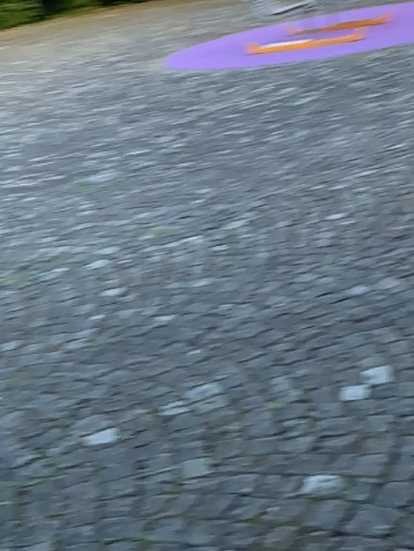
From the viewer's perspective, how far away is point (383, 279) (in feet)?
12.8

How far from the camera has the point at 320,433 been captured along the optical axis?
293 cm

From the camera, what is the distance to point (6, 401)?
358cm

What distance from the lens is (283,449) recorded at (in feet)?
9.49

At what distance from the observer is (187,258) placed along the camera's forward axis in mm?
4587

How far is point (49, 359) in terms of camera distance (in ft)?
12.6
